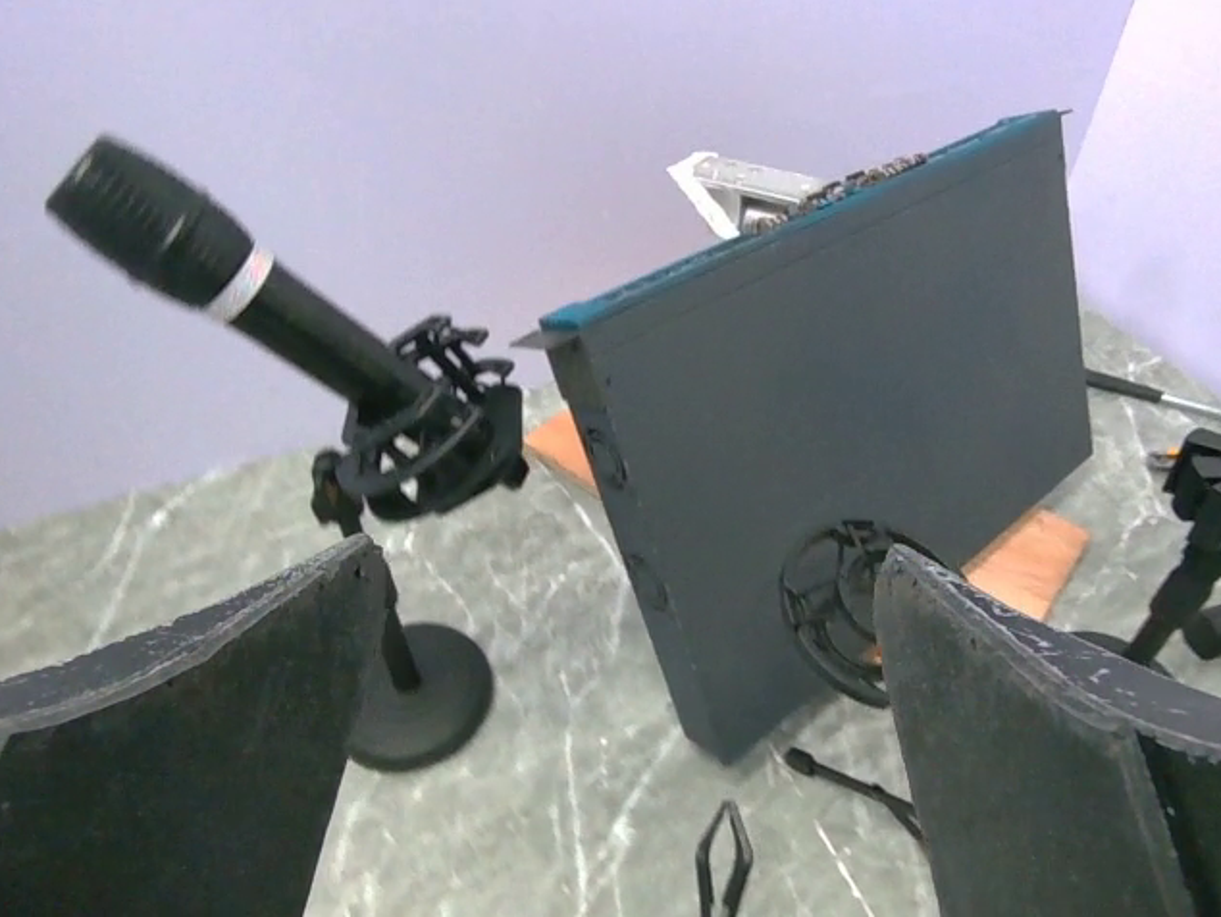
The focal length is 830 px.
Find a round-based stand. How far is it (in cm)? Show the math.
Position in the image: (418, 723)
Opposite edges: (407, 769), (445, 627)
Apparent size = sqrt((445 - 407)**2 + (769 - 627)**2) = 147 px
Physical size ~ 10.1 cm
Depth = focal length * physical size / apparent size = 830 * 10.1 / 147 = 57.0 cm
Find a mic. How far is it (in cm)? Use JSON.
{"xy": [430, 424], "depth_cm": 38.0}
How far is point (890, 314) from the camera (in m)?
0.53
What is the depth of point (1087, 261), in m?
0.97
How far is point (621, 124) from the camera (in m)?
0.70
